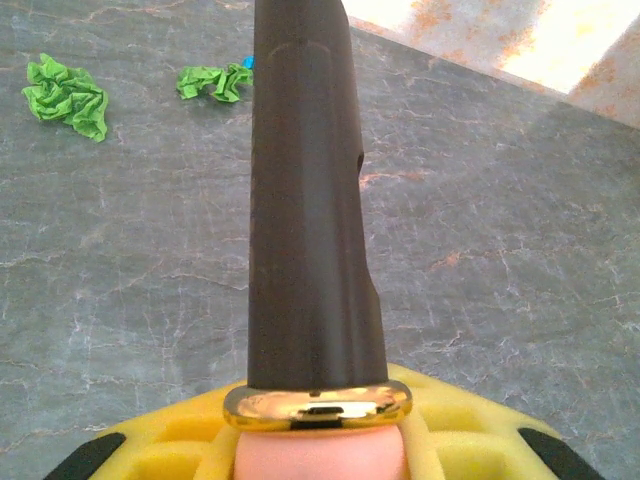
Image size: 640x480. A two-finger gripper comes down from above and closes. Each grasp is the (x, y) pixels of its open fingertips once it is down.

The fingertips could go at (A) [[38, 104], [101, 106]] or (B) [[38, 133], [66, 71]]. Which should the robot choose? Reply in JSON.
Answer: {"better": "B", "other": "too_narrow"}

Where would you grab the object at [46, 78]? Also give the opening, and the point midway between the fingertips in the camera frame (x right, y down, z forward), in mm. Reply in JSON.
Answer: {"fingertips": [[12, 109], [120, 100]], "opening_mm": 79, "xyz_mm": [-204, -113, 325]}

